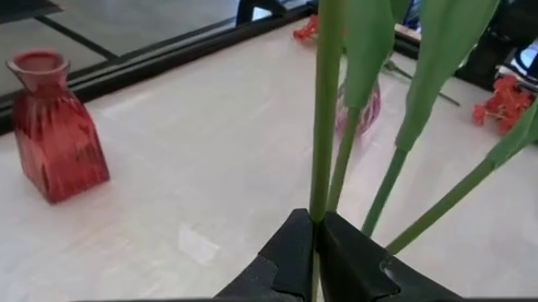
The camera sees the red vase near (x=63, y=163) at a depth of 27.2 cm.
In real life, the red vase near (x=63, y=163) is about 11.3 cm long.
